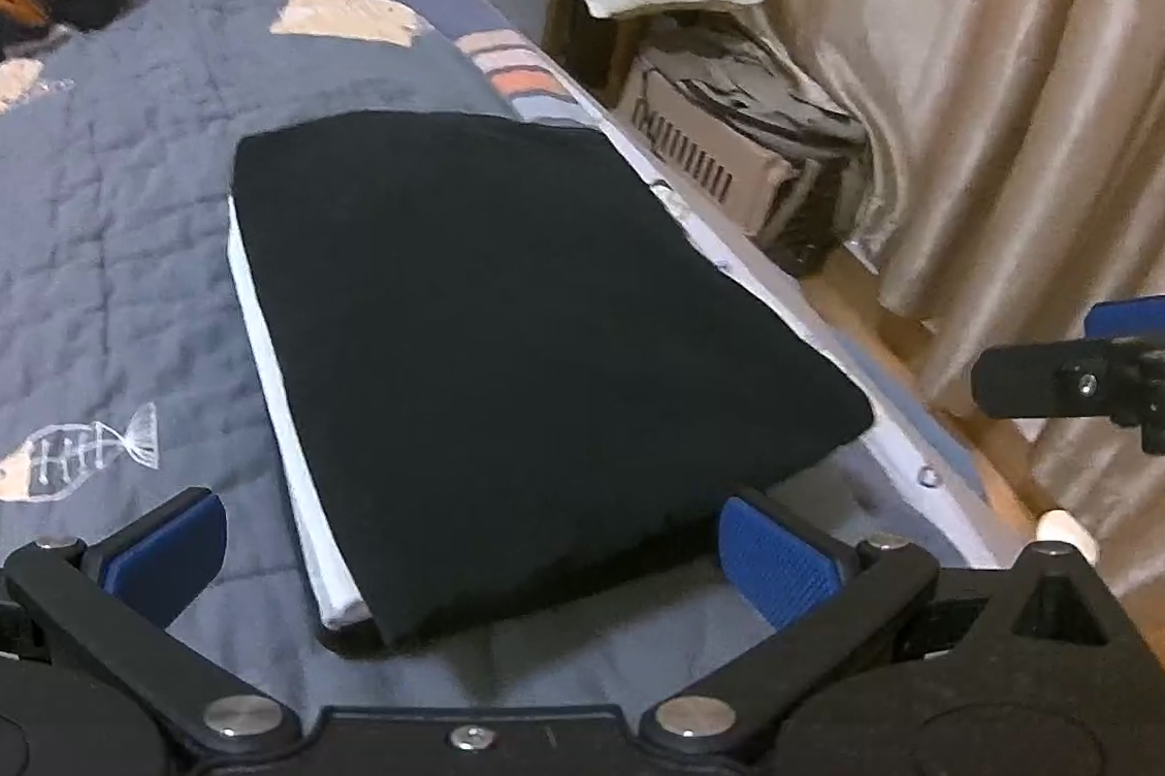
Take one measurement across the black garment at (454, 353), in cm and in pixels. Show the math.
Actual size ≈ 25.1 cm
Edges: (289, 403), (721, 274)
Apparent size = √((721 - 289)² + (403 - 274)²) = 451 px
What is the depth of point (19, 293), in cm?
51.0
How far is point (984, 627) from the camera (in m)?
0.066
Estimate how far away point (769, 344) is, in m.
0.401
